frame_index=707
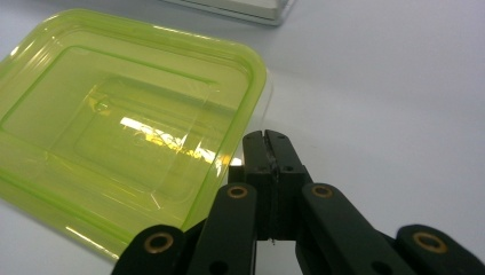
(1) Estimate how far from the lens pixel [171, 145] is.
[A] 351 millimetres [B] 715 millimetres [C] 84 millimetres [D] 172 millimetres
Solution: [D] 172 millimetres
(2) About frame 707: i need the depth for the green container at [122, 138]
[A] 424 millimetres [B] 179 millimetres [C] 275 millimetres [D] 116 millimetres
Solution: [B] 179 millimetres
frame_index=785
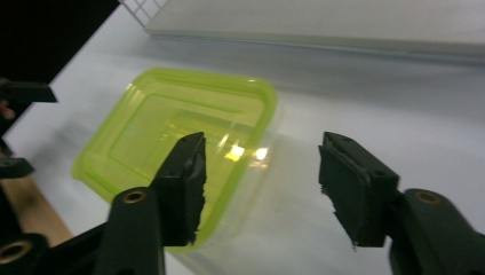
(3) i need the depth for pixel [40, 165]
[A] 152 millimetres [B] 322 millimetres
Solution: [B] 322 millimetres
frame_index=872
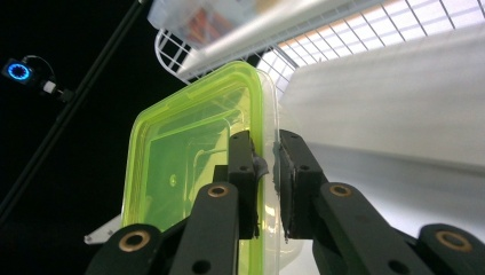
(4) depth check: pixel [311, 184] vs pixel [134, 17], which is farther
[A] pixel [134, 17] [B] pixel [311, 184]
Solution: [A] pixel [134, 17]
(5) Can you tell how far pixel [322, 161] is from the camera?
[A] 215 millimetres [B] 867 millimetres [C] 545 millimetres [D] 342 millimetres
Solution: [D] 342 millimetres
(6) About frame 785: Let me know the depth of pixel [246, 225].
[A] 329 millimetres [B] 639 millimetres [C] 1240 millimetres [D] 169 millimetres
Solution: [D] 169 millimetres
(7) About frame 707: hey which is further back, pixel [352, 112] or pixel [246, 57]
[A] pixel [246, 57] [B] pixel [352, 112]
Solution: [A] pixel [246, 57]
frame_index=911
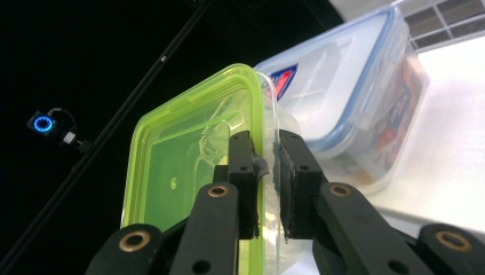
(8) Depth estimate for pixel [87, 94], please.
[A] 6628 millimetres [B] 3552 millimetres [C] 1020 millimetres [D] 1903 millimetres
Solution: [C] 1020 millimetres
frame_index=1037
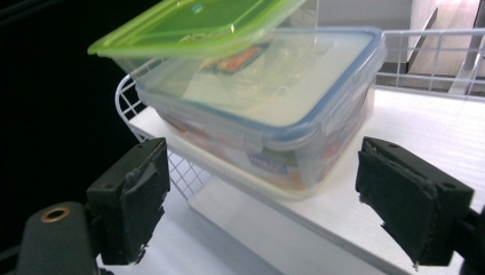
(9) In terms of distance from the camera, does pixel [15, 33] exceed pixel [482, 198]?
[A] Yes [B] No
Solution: [A] Yes
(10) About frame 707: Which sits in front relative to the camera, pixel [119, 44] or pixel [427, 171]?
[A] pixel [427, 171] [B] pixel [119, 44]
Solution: [A] pixel [427, 171]
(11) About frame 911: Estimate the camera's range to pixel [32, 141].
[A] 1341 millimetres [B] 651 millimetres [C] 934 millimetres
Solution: [C] 934 millimetres
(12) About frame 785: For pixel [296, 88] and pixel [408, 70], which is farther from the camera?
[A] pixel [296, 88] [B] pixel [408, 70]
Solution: [A] pixel [296, 88]
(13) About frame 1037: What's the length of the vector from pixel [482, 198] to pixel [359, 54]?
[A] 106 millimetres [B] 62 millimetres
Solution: [A] 106 millimetres
